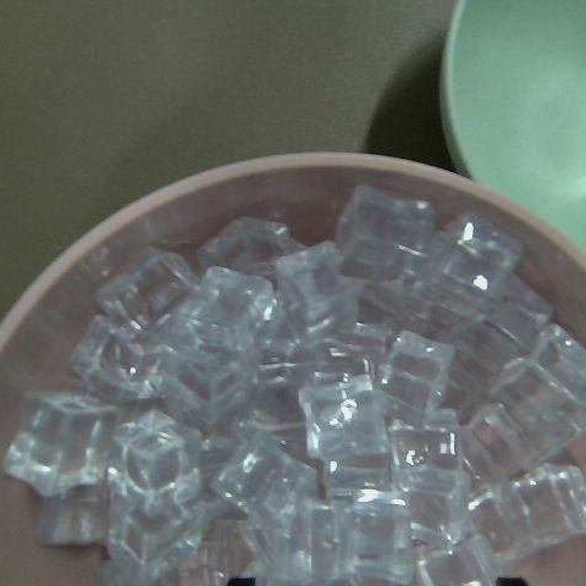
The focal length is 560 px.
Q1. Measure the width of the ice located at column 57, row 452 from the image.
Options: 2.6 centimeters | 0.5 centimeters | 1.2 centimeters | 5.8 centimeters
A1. 2.6 centimeters

